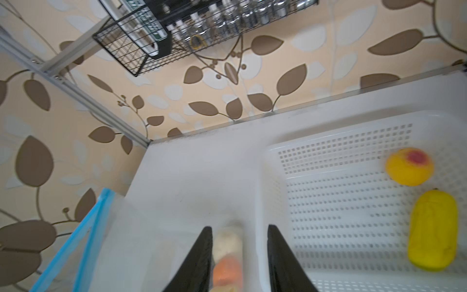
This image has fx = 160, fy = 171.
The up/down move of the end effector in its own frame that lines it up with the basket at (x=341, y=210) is 7.5 inches down.
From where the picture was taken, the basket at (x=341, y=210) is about 13.6 inches away.
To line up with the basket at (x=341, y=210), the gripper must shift right.
